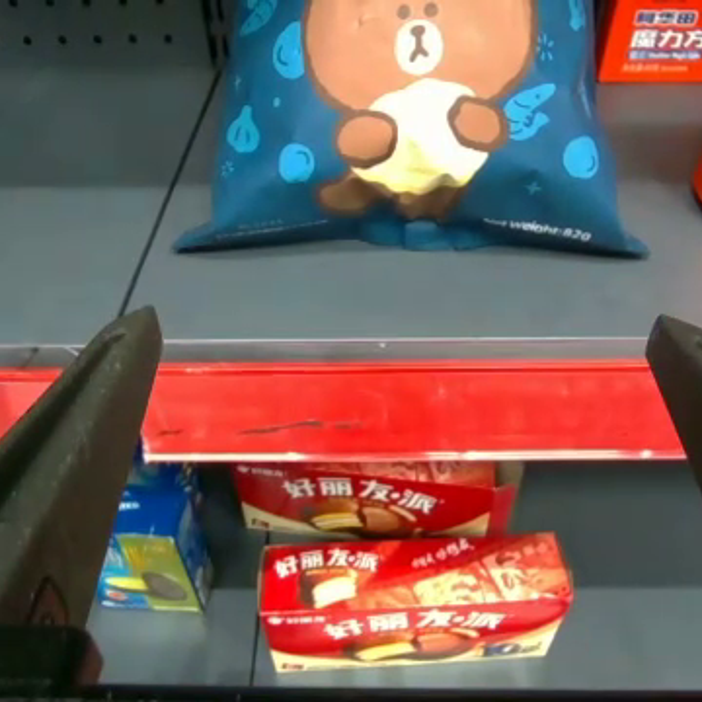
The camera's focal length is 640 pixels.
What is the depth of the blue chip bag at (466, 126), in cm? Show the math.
Physical size ≈ 15.1 cm
Edge pixels: (222, 123), (599, 128)
Size in pixels = √((599 − 222)² + (128 − 123)²) = 377 px
Depth = focal length × physical size ÷ size in pixels = 640 × 15.1 ÷ 377 = 25.6 cm
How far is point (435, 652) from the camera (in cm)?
53.0
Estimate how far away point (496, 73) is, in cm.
23.1
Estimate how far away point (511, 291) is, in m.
0.264
